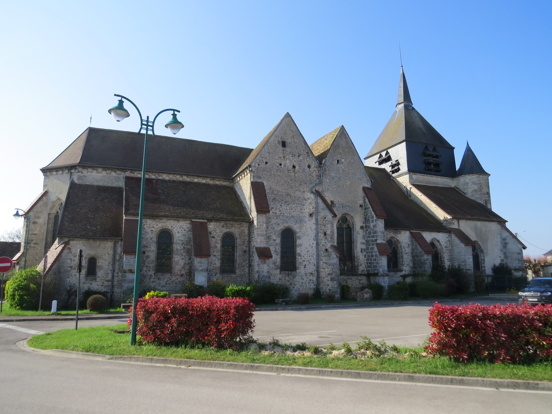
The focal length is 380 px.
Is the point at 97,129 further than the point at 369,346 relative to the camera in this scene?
Yes

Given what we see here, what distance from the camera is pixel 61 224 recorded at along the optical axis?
2128cm

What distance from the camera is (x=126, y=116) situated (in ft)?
35.6

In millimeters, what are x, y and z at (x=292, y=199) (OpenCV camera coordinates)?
(1091, -529, 25781)

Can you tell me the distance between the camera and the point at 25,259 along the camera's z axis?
22984mm

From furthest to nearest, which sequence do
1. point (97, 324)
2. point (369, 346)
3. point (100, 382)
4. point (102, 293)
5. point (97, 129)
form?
point (97, 129)
point (102, 293)
point (97, 324)
point (369, 346)
point (100, 382)

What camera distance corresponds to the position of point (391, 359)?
797 cm

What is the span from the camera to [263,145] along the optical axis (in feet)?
84.2

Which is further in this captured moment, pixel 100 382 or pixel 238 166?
pixel 238 166

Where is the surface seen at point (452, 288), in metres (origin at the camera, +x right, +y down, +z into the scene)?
(13.43, 6.21, 28.83)

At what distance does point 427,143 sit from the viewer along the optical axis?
1487 inches

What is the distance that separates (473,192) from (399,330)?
2972 cm

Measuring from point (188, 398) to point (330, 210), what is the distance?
2111 centimetres

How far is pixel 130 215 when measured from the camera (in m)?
22.0

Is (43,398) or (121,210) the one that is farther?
(121,210)

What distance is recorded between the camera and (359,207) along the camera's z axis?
28484 mm

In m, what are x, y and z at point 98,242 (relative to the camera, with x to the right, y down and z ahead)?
(-10.13, 2.05, 21.66)

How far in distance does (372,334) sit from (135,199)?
16883 mm

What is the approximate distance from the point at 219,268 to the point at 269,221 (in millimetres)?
4330

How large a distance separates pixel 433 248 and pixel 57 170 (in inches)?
1129

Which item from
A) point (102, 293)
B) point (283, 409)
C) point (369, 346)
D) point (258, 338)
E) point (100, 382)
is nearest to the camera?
point (283, 409)

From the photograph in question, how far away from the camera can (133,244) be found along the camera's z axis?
68.9 feet

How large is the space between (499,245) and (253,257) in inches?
951
